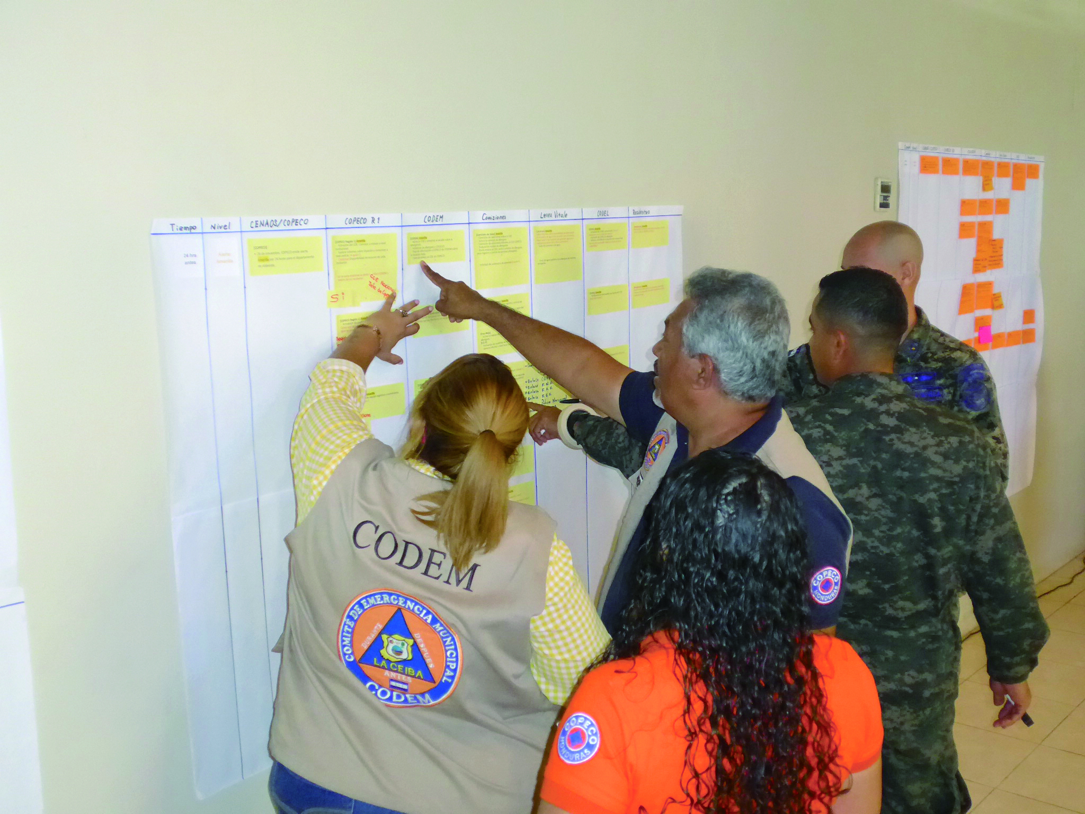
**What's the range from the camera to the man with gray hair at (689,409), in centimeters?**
241.9 centimeters.

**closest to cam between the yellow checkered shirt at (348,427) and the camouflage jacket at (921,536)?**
The yellow checkered shirt.

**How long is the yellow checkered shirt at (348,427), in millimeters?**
642 millimeters.

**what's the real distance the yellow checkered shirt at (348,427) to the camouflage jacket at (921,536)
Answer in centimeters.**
114.3 centimeters.

